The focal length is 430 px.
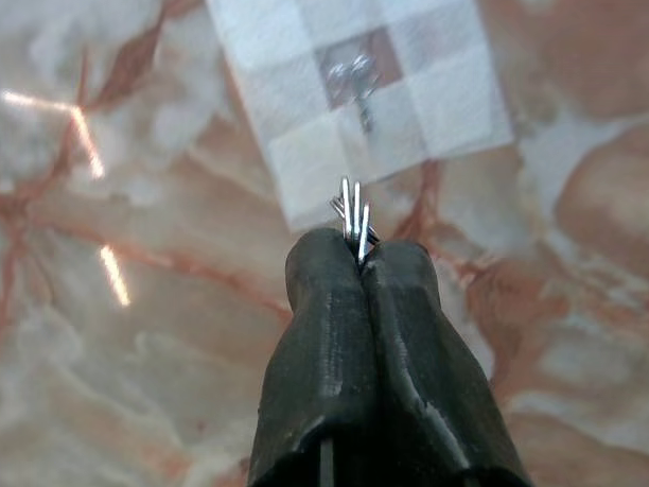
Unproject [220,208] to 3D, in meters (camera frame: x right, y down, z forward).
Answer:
(-0.048, -0.016, 0.198)

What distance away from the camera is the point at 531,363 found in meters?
0.210

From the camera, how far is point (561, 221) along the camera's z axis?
0.188 meters

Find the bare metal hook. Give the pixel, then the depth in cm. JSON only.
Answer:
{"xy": [357, 81], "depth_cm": 17.8}

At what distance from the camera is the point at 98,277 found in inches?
8.42

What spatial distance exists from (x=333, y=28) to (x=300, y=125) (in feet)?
0.135

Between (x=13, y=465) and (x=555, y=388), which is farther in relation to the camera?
(x=13, y=465)

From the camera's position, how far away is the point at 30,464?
25.3 cm

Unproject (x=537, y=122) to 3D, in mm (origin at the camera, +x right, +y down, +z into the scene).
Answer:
(90, -51, 177)

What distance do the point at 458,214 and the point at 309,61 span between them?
0.093 m

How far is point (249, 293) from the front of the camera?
0.690 ft

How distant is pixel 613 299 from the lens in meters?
0.197

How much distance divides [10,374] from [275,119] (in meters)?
0.203

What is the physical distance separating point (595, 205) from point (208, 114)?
175 mm

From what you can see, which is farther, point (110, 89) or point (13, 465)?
point (13, 465)

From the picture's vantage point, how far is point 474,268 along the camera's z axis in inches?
7.79

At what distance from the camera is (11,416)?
0.244 meters

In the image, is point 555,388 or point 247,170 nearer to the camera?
point 247,170
